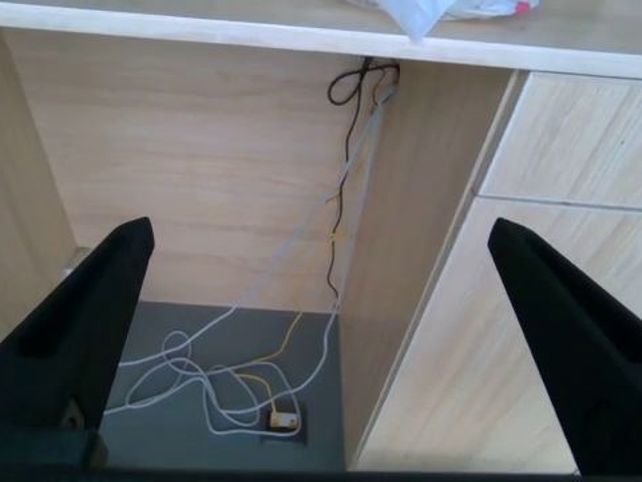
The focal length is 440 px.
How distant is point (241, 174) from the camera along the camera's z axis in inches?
40.11

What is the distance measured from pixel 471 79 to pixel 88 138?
808 mm

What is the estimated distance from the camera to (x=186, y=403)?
109.5 cm

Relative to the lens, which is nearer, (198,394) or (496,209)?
(496,209)

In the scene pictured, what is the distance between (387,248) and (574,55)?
465 millimetres

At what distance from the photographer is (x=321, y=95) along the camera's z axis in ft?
2.968

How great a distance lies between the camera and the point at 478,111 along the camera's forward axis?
18.71 inches

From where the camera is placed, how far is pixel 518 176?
458 mm

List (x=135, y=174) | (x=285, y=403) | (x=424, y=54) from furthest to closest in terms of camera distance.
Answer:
(x=285, y=403)
(x=135, y=174)
(x=424, y=54)

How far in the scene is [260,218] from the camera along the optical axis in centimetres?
110.3

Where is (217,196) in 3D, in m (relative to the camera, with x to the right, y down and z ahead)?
(-0.248, -0.106, 1.054)

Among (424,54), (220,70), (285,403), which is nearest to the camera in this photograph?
(424,54)

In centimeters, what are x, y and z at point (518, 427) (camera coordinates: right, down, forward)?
(35.6, 33.9, 83.1)

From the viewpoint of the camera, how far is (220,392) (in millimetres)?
1122

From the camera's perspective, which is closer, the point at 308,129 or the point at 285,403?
the point at 308,129

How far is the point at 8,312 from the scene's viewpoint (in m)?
0.885

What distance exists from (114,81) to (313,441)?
91.7 cm

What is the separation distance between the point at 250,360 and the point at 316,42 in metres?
0.972

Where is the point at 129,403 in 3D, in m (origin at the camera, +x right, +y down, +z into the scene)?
(-0.479, 0.406, 1.080)

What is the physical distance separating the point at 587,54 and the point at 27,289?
106.0 centimetres

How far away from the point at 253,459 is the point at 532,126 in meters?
0.936

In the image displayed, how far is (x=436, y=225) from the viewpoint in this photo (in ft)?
1.865

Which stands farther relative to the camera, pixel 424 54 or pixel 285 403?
pixel 285 403
